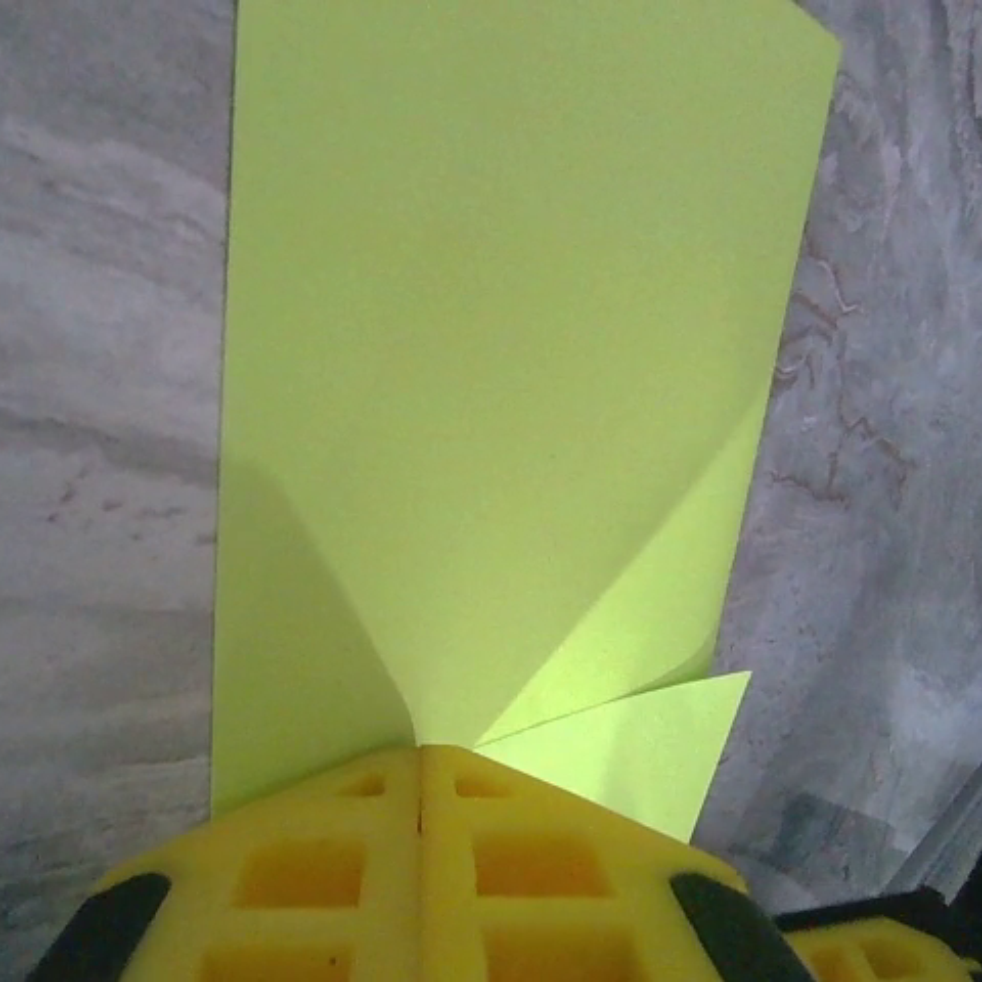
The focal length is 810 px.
Relative to the camera, the lime yellow-green paper at (518, 213) sits at a depth of 3.2 inches.
Compared with the fingertips, the lime yellow-green paper at (518, 213) sits off to the side by 0.4 inches right.
